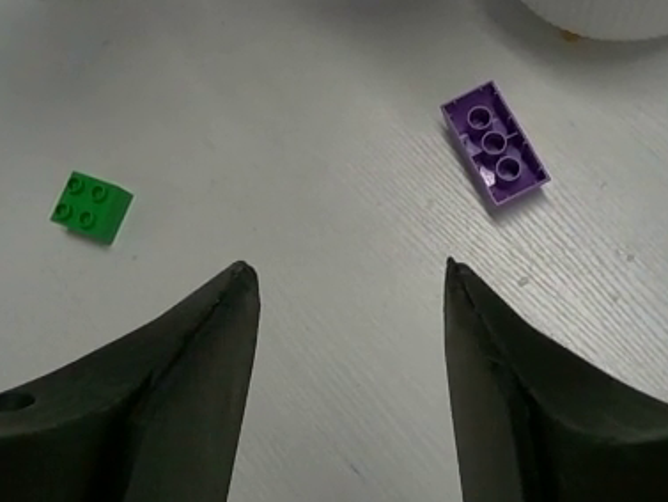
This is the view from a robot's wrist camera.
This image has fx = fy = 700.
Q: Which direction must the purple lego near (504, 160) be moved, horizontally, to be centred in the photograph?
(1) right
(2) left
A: (2) left
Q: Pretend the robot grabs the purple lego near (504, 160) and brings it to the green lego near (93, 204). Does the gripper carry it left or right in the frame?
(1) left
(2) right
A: (1) left
